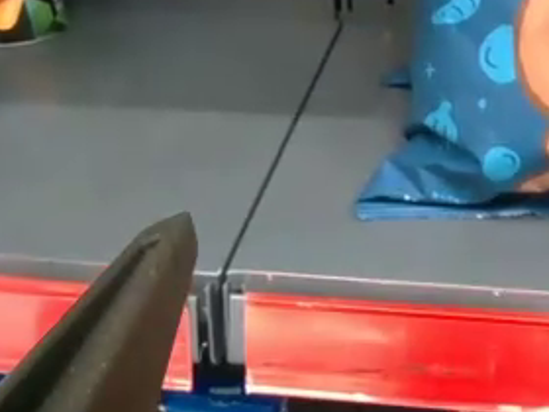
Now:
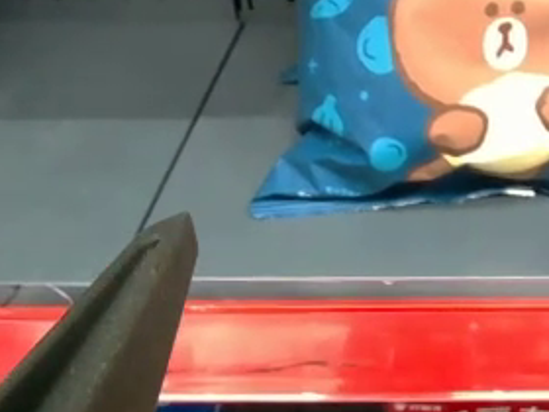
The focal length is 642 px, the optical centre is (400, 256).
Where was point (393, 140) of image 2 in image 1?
[508, 150]
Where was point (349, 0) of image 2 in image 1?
[475, 8]
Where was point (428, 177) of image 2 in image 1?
[538, 189]
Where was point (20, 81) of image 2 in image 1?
[131, 71]
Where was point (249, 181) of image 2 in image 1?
[355, 182]
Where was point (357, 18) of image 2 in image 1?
[482, 26]
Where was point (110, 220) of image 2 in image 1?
[219, 212]
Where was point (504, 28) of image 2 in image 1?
out of view
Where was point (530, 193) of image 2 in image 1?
out of view
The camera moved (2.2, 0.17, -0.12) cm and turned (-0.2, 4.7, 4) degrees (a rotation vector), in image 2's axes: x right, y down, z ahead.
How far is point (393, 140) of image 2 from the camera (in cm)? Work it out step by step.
In image 1: (508, 150)
Lens distortion: small
With the camera's turn undone = (508, 150) rotated by (0.2, -4.7, -4) degrees = (447, 143)
Parallax in x = 447 - 393 = 54 px
Pixels from centre = 447 - 400 = 47 px
Depth = (focal length · move right - pixels from centre · move ahead) / parallax = (642 · 2.2 - 47 · (-0.12)) / 54 = (1412.4 - (-5.64)) / 54 = 1418.04 / 54 = 26.3 cm
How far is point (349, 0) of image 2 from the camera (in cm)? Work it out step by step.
In image 1: (475, 8)
Lens distortion: small
With the camera's turn undone = (475, 8) rotated by (0.2, -4.7, -4) degrees = (405, 4)
Parallax in x = 405 - 349 = 56 px
Pixels from centre = 405 - 400 = 5 px
Depth = (focal length · move right - pixels from centre · move ahead) / parallax = (642 · 2.2 - 5 · (-0.12)) / 56 = (1412.4 - (-0.6)) / 56 = 1413 / 56 = 25.2 cm
